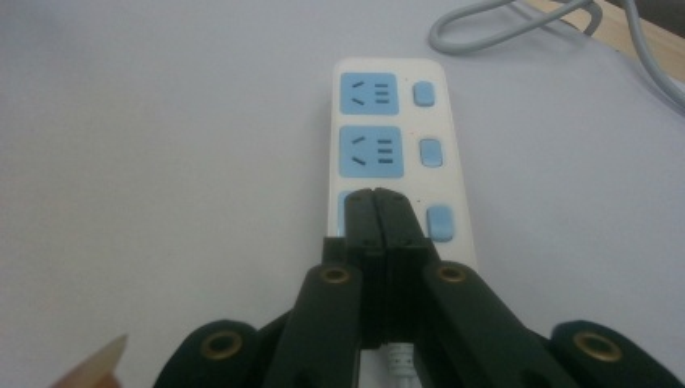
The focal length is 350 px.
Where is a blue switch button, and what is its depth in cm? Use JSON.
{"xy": [438, 214], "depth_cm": 17.3}
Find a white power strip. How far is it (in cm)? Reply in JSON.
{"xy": [393, 138], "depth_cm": 19.6}
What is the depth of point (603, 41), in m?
0.29
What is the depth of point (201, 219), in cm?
20.1
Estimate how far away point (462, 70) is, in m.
0.27
